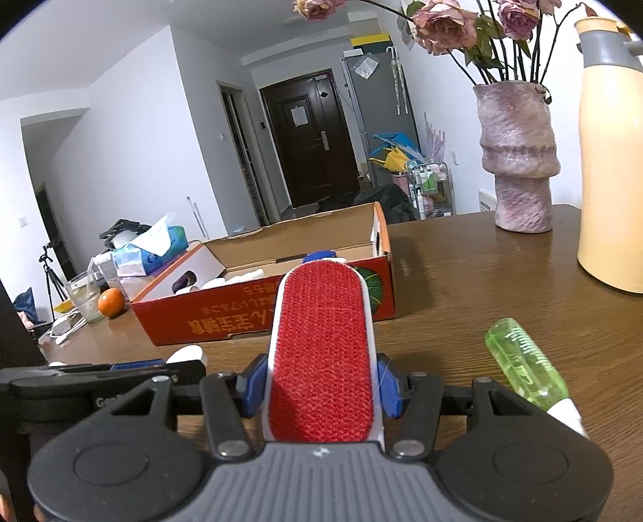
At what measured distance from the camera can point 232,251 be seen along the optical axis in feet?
1.730

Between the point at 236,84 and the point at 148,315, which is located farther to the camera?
the point at 236,84

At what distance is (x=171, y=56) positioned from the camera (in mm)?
1920

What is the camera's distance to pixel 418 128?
2338mm

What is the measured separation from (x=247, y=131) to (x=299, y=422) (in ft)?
14.094

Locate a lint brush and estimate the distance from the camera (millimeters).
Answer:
(322, 353), 128 millimeters

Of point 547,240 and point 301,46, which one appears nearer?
point 547,240

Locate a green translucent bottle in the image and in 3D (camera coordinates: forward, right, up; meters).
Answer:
(523, 363), at (0.166, 0.137, -0.050)

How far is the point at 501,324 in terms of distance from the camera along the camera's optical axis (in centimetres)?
20.1

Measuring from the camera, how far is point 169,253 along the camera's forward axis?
1.687 feet

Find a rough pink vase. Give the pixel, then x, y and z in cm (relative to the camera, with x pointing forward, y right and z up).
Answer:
(517, 161), at (33.3, 27.9, 18.5)

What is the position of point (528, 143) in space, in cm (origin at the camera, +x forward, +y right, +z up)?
(30.8, 28.9, 20.7)

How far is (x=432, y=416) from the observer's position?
69 millimetres

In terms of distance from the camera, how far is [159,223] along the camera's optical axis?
1.628 ft

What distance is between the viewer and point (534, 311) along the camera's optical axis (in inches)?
9.46

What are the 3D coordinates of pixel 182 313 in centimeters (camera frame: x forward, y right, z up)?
(32.4, -16.4, -2.7)

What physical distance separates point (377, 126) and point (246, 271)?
2.627 m

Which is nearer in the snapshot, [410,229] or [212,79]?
[410,229]

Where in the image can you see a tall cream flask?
(611, 161)

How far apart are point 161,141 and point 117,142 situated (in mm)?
649

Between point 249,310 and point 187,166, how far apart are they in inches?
108.57
